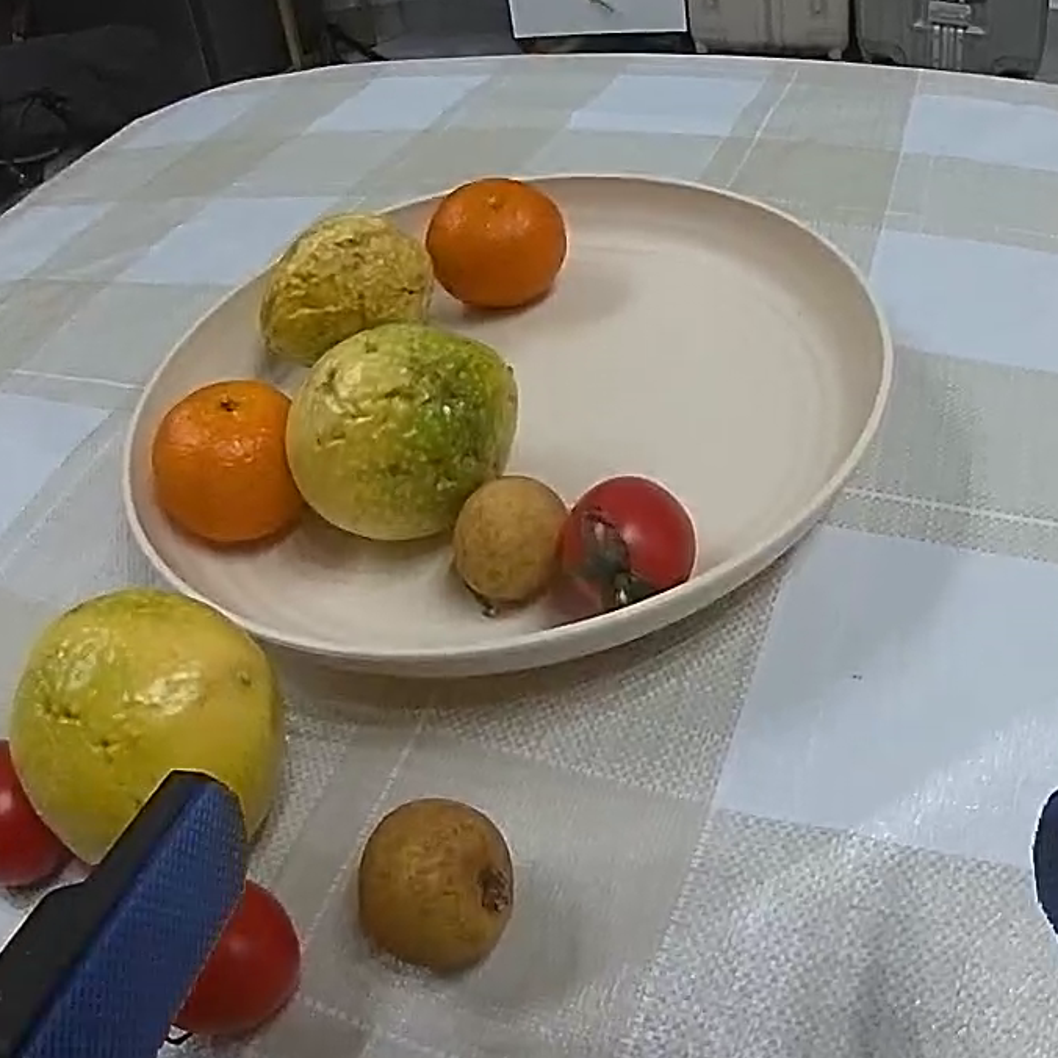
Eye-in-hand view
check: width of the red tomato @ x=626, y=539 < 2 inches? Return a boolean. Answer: true
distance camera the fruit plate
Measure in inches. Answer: 10.9
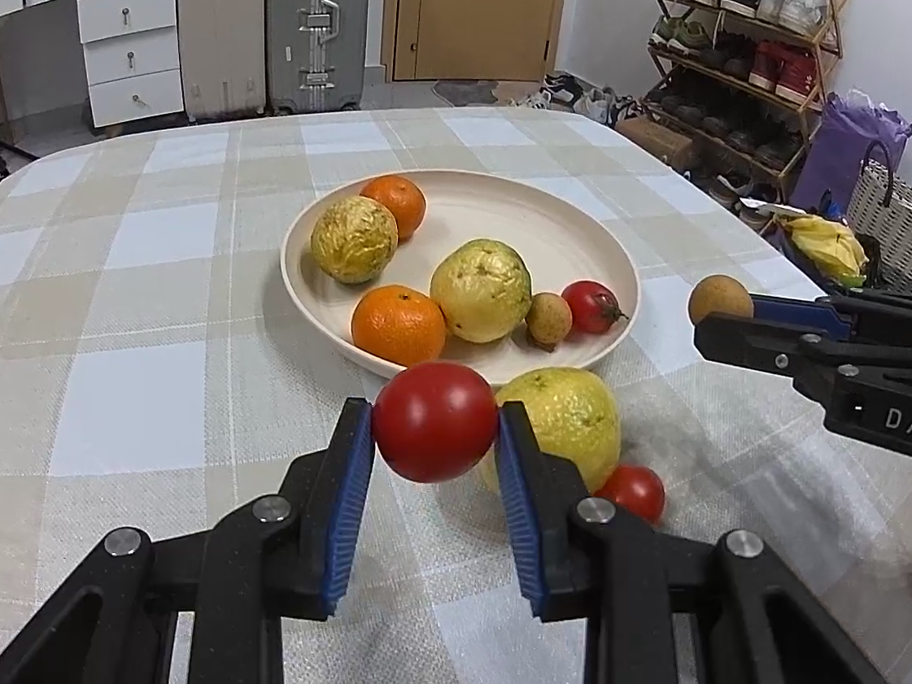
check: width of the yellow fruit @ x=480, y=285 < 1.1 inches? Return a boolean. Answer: false
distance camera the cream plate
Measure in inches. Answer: 14.3
